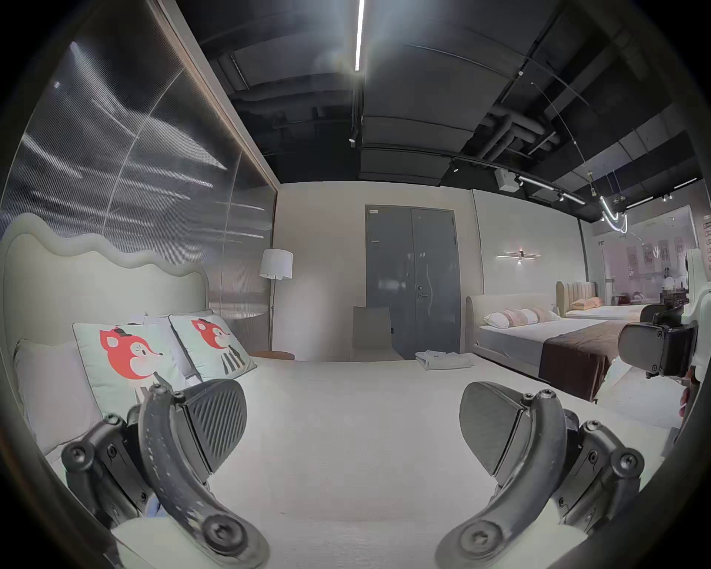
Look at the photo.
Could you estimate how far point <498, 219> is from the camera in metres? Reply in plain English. It's about 3.08 m away.
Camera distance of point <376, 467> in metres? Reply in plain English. Depth: 0.38 m.
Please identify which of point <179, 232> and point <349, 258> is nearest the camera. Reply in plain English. The nearer one is point <179, 232>.
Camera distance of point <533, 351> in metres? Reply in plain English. Looks like 1.51 m.
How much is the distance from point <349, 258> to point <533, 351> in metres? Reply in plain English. roughly 2.54 m
